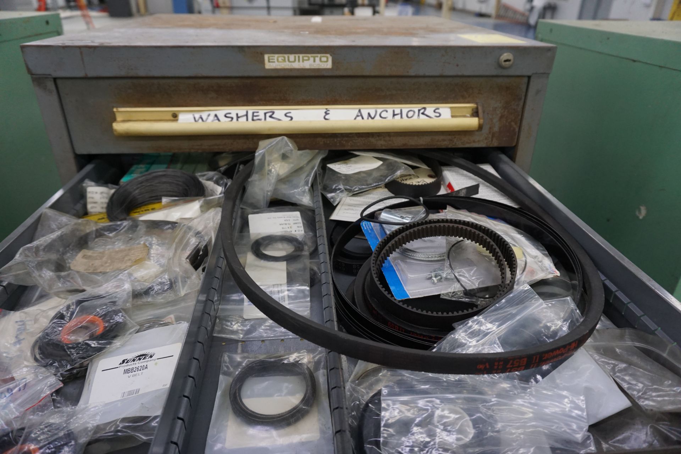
Does the clear plastic bag at (514, 328) lie farther from the camera than the drawer label holder? (yes/no)
no
Find the depth of the orange rubber ring at (80, 323). (Unit: millimeters)
Close to 575 mm.
Does the black plastic ring at (277, 371) lie beyond 1300 mm of the camera? (yes/no)
no
what is distance of the point at (129, 96) to the camera
(Unit: millimeters)
Estimated at 758 mm.
How far from the camera would you say the point at (9, 286) is (millimeters)?
The camera is 626 mm from the point at (9, 286).
